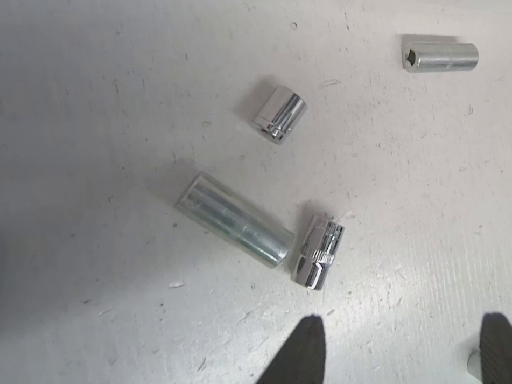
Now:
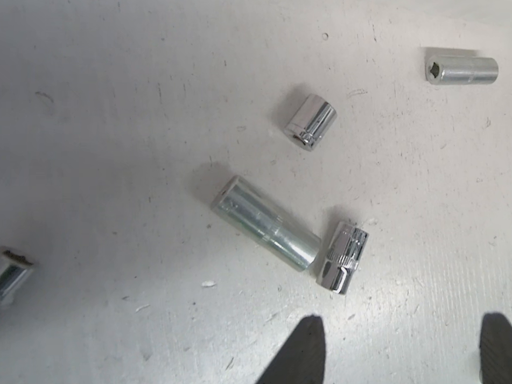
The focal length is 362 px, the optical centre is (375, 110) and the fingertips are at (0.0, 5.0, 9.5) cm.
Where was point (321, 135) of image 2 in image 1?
[290, 128]
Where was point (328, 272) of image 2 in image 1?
[302, 268]
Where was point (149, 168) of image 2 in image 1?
[107, 167]
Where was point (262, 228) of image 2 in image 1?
[229, 225]
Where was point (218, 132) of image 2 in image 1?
[181, 128]
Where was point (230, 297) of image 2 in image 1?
[199, 296]
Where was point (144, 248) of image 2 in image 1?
[105, 250]
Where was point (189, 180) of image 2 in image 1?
[152, 179]
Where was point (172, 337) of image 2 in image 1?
[139, 339]
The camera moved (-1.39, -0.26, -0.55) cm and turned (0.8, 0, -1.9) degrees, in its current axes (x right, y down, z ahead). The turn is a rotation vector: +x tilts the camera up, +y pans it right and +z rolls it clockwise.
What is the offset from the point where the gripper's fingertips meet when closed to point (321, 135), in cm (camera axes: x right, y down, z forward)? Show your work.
Match in image 1: (290, 128)
Lens distortion: small
Without the rotation = (290, 128) rotated by (-0.8, 0, 1.9) degrees = (289, 130)
Disparity in x = 289 - 321 = -32 px
Pixels from centre = 289 - 375 = -86 px
Depth = (focal length · move right - pixels from centre · move ahead) / disparity = (362 · (-1.39) - (-86) · (-0.55)) / (-32) = (-503.18 - 47.3) / (-32) = -550.48 / (-32) = 17.2 cm
Right of the camera = (x - centre x) · depth / focal length = (321 - 375) · 17.2 / 362 = -2.6 cm
Down from the camera = (y - centre y) · depth / focal length = (135 - 110) · 17.2 / 362 = 1.2 cm
Offset = (right, down, depth) - fingertips = (-2.6, 1.2, 17.2) - (0.0, 5.0, 9.5) = (-2.6, -3.8, 7.7) cm
If I closed now, would that point be between the fingertips? no
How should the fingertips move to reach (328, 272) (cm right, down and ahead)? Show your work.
Match in image 1: (302, 268)
Lens distortion: small
Without the rotation = (302, 268) rotated by (-0.8, 0, 1.9) degrees = (296, 272)
Disparity in x = 296 - 328 = -32 px
Pixels from centre = 296 - 375 = -79 px
Depth = (focal length · move right - pixels from centre · move ahead) / disparity = (362 · (-1.39) - (-79) · (-0.55)) / (-32) = (-503.18 - 43.45) / (-32) = -546.63 / (-32) = 17.1 cm
Right of the camera ≈ -2.3 cm
Down from the camera ≈ 7.1 cm
Offset = (right, down, depth) - fingertips = (-2.3, 7.1, 17.1) - (0.0, 5.0, 9.5) = (-2.3, 2.1, 7.6) cm
If I closed now, would that point be between the fingertips? no
